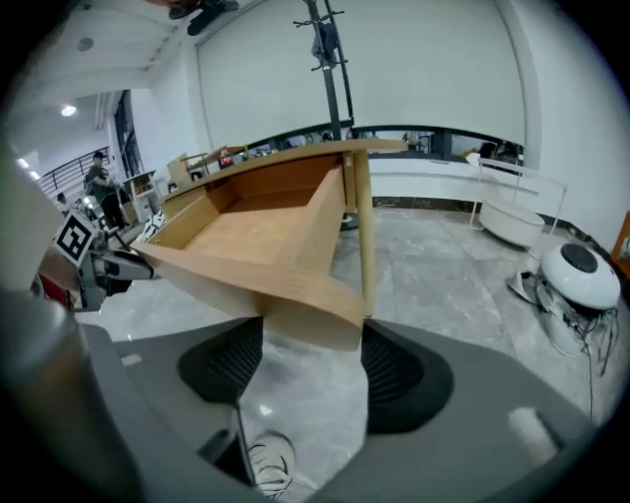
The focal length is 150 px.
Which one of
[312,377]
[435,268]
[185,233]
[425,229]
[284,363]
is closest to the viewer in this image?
[185,233]

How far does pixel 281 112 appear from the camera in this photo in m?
1.051

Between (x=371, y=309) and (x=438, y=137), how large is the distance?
4.999 feet

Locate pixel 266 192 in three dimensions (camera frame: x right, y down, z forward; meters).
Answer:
(-0.131, -0.158, 0.371)

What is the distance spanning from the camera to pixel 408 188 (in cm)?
99.1

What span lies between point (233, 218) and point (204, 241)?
8.3 centimetres

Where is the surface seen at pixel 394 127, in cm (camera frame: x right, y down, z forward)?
(67.0, -102.2, 92.0)

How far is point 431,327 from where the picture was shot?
34.6 cm

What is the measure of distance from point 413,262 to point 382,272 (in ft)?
0.520

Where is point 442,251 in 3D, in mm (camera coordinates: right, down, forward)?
(620, 6, 599)

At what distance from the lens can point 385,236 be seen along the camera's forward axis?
78.8 centimetres

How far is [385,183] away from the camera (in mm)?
1032

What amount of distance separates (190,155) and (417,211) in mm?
2608

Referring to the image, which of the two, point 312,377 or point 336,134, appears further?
point 336,134

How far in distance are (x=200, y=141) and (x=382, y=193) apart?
2.108m

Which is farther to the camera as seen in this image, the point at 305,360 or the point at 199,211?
the point at 305,360

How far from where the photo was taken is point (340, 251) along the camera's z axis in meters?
0.730

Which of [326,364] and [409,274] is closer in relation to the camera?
[326,364]

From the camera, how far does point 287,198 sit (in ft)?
1.064

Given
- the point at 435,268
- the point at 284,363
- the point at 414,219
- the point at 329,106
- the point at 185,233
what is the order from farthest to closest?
the point at 414,219
the point at 329,106
the point at 435,268
the point at 284,363
the point at 185,233

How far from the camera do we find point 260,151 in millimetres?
1449

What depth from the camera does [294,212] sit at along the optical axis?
0.274 m

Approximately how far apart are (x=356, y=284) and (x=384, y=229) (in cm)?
48.8
